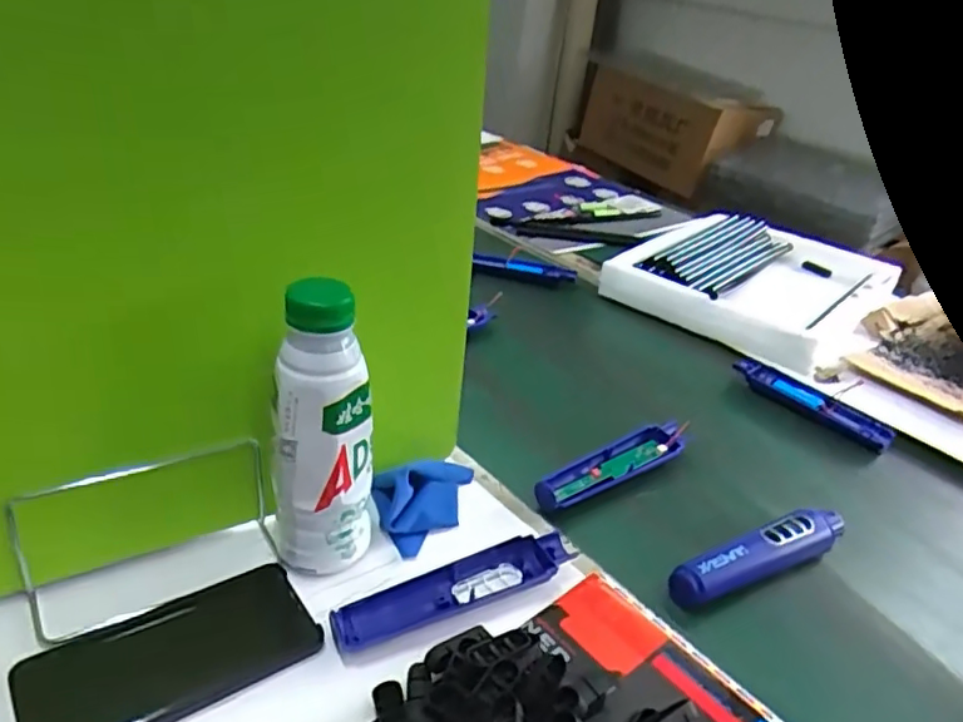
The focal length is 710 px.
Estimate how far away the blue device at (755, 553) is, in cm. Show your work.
Endpoints: (668, 593), (843, 520)
Physical span: about 14.5 cm
Span in pixels = sqrt((843 - 668)^2 + (593 - 520)^2) = 190 px
Depth = focal length * physical span / span in pixels = 710 * 14.5 / 190 = 54.2 cm
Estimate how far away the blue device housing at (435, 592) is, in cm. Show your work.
Endpoints: (333, 638), (563, 546)
Physical span: about 16.4 cm
Span in pixels = sqrt((563 - 333)^2 + (638 - 546)^2) = 248 px
Depth = focal length * physical span / span in pixels = 710 * 16.4 / 248 = 47.0 cm
